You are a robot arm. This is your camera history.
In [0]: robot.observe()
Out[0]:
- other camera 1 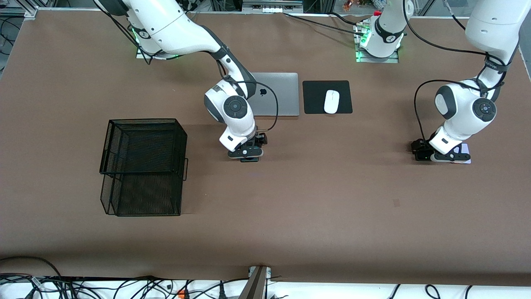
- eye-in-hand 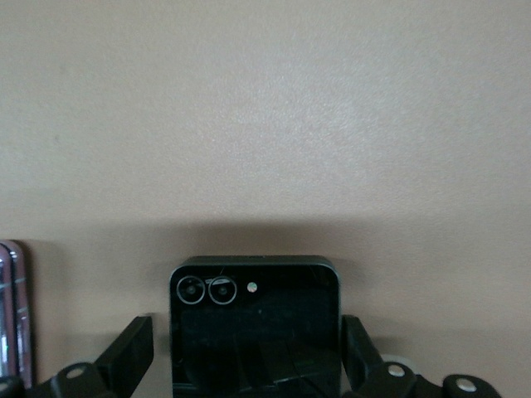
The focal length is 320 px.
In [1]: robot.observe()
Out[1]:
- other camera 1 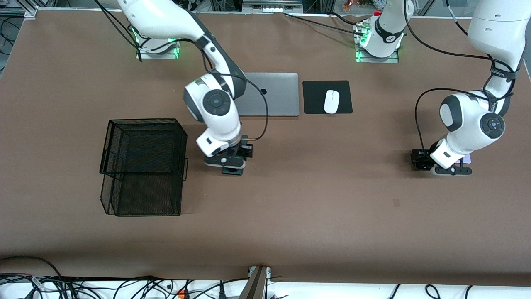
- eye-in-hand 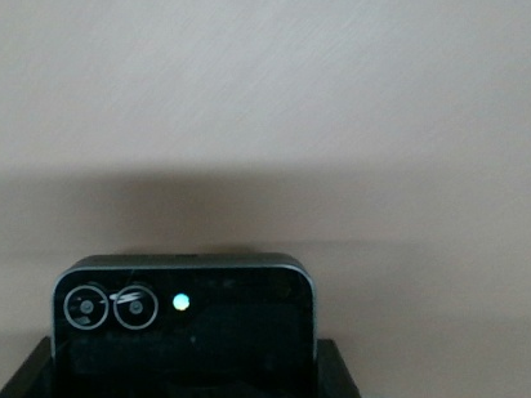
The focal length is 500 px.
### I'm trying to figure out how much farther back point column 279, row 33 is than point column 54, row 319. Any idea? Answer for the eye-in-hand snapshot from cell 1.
Approx. 4.3 cm.

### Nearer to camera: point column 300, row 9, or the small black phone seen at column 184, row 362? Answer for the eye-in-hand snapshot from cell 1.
The small black phone seen at column 184, row 362.

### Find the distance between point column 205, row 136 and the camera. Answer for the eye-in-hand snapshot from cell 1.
Approx. 17.8 cm.

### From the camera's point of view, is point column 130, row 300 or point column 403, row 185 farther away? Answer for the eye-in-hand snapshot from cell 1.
Point column 403, row 185.

